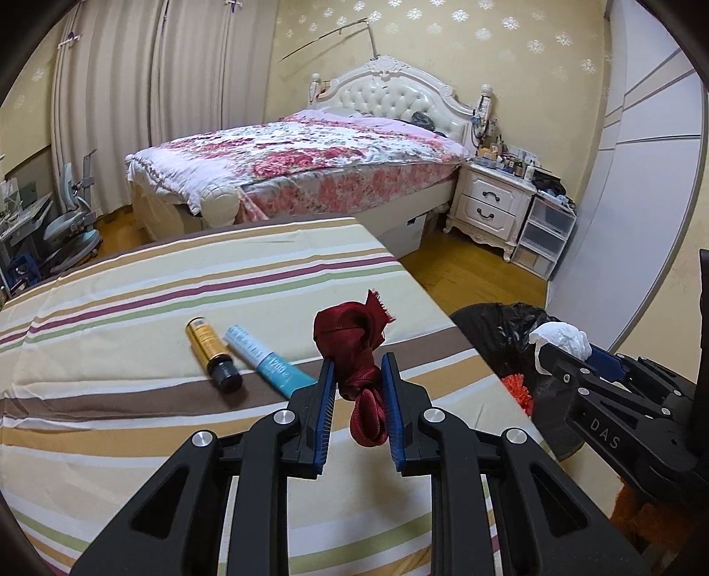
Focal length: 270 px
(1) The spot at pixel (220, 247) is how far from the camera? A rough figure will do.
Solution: I'd say 321 millimeters.
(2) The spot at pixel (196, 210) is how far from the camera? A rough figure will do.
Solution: I'd say 524 millimeters.
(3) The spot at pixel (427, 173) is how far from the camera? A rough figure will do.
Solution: I'd say 1277 millimeters.
